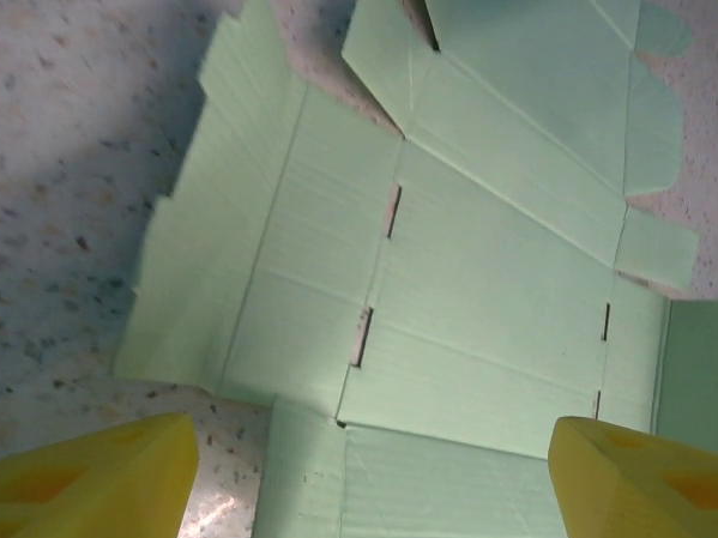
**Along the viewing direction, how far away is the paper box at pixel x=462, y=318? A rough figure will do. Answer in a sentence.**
It's 178 mm away.

